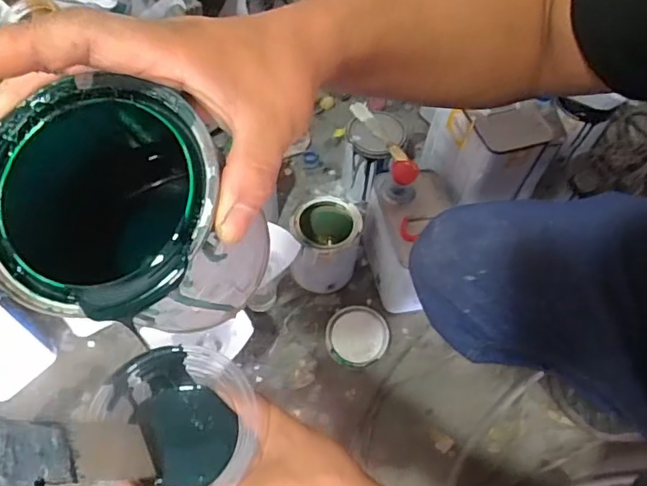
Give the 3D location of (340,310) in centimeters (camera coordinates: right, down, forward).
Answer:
(2.8, 11.0, 85.8)

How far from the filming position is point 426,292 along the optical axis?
0.62m

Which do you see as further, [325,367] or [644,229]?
[325,367]

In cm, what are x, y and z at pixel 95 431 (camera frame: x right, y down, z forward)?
(-12.2, 10.1, 28.4)

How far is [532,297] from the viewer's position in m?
0.55

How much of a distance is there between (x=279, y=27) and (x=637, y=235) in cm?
43.8

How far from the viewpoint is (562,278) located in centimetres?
54.2

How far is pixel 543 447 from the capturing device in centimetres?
76.9

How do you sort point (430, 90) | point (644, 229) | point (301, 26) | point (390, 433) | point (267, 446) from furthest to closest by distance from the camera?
point (390, 433), point (644, 229), point (430, 90), point (267, 446), point (301, 26)

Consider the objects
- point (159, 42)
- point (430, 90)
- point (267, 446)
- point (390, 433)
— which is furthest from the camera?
point (390, 433)

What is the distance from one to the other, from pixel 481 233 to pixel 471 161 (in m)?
0.30

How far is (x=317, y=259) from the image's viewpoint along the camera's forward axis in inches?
31.58

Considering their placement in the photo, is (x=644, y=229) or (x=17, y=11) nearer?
(x=644, y=229)

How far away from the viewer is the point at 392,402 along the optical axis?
31.12 inches

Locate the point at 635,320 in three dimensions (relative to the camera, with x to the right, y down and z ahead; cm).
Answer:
(29.7, 7.4, 50.5)

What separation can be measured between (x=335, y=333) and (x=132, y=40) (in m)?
0.67

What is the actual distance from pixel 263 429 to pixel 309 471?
36 mm

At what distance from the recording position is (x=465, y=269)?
1.913 feet

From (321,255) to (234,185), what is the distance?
0.57m

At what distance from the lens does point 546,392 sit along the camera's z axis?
80.6 cm

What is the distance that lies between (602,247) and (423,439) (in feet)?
1.27

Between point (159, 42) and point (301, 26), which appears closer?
point (159, 42)

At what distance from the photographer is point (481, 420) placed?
0.79 metres
